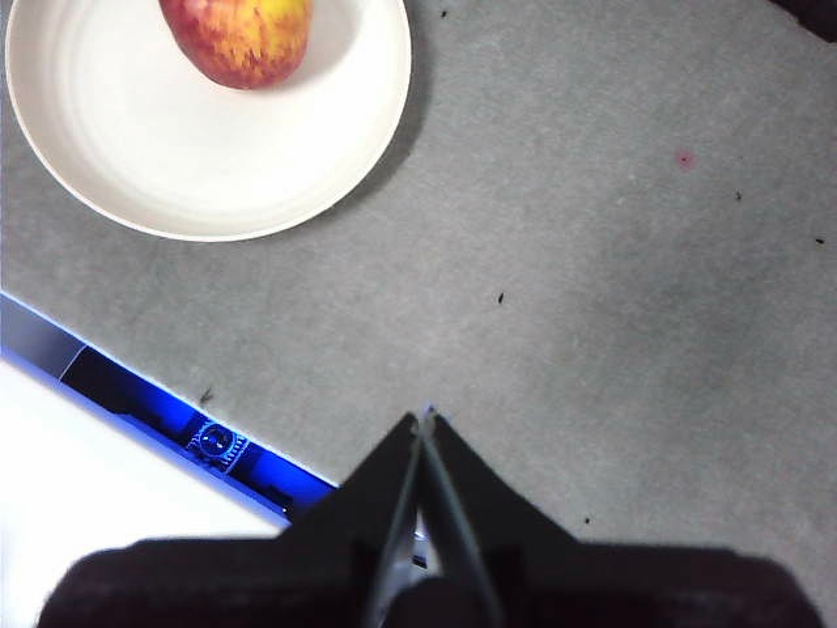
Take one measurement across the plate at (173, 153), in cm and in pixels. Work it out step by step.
Real span ~ 18.9 cm
Edge pixels: (18, 120), (398, 120)
Apparent span = 398 - 18 = 380 px
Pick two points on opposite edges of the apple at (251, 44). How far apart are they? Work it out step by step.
Real span ~ 6.0 cm
Edge pixels: (178, 44), (306, 44)
Apparent span = 306 - 178 = 128 px
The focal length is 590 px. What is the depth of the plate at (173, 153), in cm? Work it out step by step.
Depth = focal length * real span / apparent span = 590 * 18.9 / 380 = 29.3 cm
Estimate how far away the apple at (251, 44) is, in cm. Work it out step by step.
Depth = focal length * real span / apparent span = 590 * 6.0 / 128 = 27.7 cm
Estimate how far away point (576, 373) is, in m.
0.321
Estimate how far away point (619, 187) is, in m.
0.333
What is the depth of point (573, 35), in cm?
34.1
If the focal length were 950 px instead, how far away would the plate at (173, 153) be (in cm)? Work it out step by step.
Depth = focal length * real span / apparent span = 950 * 18.9 / 380 = 47.2 cm
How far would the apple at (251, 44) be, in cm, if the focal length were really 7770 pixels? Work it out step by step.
Depth = focal length * real span / apparent span = 7770 * 6.0 / 128 = 364.2 cm
